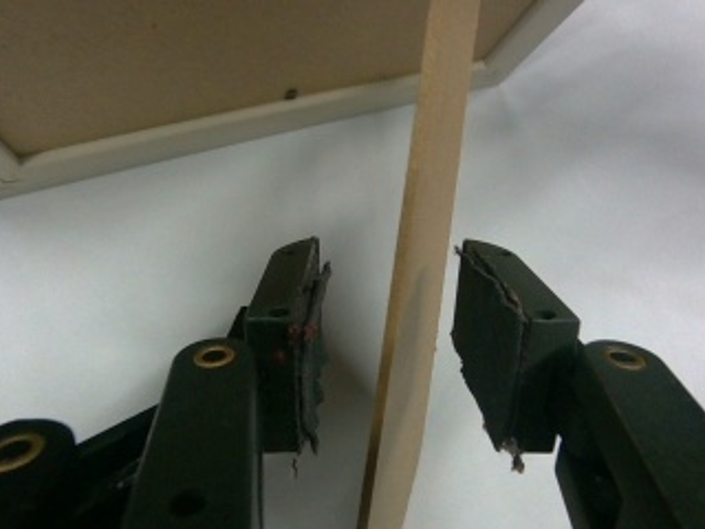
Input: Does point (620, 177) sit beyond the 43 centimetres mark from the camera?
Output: no
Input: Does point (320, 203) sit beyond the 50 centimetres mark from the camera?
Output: no
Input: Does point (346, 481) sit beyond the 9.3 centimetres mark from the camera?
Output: yes
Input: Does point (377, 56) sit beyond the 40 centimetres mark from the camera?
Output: no
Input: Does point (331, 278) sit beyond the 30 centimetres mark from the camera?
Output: no
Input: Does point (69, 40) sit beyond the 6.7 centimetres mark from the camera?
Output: yes
